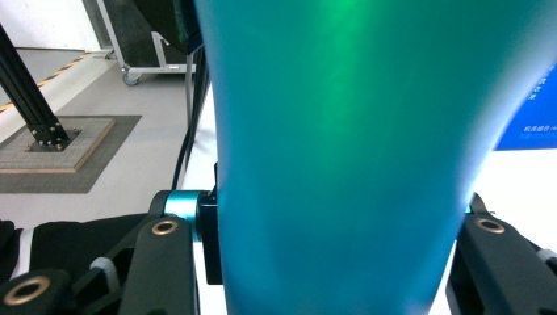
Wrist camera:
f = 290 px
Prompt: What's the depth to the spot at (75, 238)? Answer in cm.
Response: 31.6 cm.

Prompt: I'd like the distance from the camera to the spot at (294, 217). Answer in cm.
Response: 5.7 cm.

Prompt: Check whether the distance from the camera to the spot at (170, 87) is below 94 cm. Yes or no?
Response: No.

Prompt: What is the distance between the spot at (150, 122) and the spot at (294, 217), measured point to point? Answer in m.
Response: 1.718 m.

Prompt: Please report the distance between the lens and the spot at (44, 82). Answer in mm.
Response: 1992 mm.

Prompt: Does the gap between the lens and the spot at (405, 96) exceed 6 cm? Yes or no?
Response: No.

